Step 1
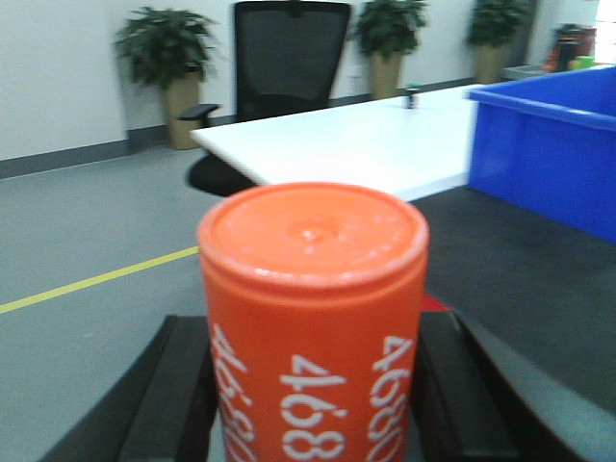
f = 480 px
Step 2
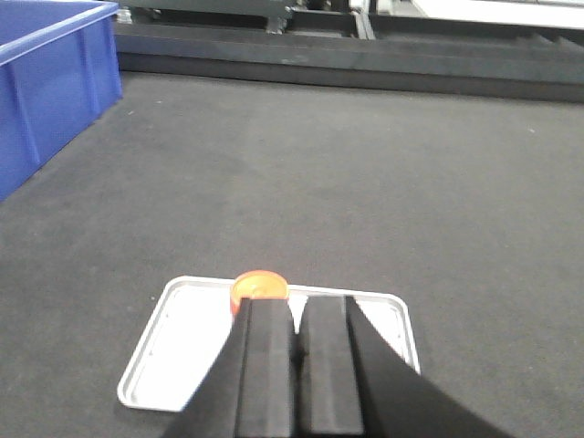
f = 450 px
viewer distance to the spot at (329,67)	96.7 cm.
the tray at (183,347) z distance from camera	38.0 cm.
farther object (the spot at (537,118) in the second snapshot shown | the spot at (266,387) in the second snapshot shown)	The spot at (537,118) in the second snapshot shown.
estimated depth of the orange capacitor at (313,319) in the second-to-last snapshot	7.8 cm.
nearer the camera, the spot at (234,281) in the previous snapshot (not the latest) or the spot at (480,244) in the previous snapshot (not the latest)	The spot at (234,281) in the previous snapshot (not the latest).
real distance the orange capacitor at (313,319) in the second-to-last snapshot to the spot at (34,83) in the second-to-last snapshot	340.1 cm.
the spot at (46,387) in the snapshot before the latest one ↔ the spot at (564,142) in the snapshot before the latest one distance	151.9 cm.
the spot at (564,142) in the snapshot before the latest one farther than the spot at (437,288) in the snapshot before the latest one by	9.5 cm.
